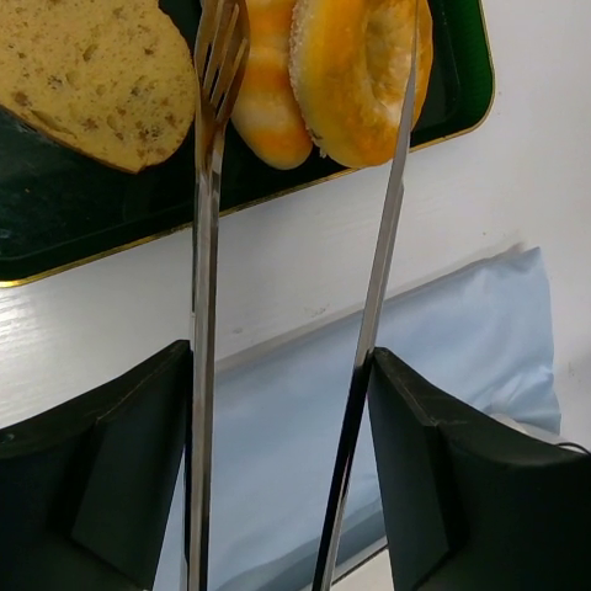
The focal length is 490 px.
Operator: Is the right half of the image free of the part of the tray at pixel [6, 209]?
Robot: yes
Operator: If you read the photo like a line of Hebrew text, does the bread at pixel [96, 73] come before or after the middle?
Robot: after
